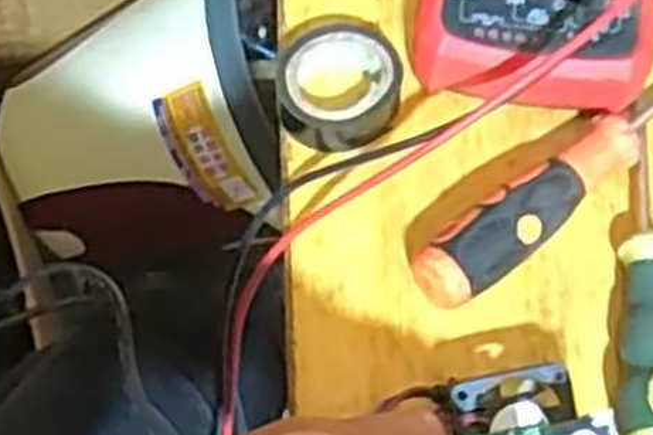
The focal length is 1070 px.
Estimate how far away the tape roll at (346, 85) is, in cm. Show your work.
Opposite edges: (338, 17), (338, 154)
Physical span ≈ 5.2 cm
Apparent span = 154 − 17 = 137 px
Distance from the camera = focal length × physical span / apparent span = 1070 × 5.2 / 137 = 40.6 cm
